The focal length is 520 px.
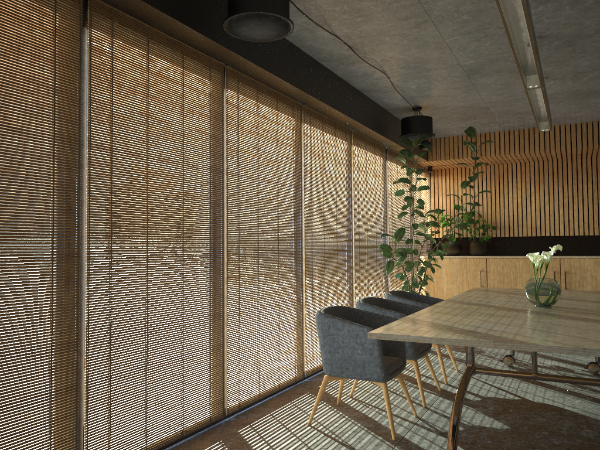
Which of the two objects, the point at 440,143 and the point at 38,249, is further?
the point at 440,143

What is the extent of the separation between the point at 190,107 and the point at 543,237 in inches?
323

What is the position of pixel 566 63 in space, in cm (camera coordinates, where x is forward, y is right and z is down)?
(581, 298, -180)

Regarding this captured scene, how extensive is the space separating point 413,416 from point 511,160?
6.71 meters

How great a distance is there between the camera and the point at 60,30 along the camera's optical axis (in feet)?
10.1

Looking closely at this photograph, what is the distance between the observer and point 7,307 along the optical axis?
9.05 ft

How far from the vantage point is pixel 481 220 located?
10400 mm

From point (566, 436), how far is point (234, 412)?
2.68m

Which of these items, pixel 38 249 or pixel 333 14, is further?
pixel 333 14

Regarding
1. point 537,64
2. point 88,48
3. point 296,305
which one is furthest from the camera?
point 296,305

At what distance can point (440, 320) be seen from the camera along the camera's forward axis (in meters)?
3.79

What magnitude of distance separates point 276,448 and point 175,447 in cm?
74

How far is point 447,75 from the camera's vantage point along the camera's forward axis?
243 inches

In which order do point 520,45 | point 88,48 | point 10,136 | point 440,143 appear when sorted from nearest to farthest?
point 10,136, point 88,48, point 520,45, point 440,143

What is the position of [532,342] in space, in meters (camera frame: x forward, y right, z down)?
(2.89, 1.30, 0.65)

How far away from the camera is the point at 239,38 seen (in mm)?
3957

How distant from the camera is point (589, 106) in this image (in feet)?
25.0

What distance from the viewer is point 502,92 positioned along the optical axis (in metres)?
6.90

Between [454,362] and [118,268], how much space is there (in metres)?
4.19

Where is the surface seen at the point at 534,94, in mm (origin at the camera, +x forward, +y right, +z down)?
(4871, 2200, -1228)

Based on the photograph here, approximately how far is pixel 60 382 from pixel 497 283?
8.28 meters

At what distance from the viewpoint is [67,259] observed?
3.09 meters

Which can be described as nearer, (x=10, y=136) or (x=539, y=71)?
(x=10, y=136)
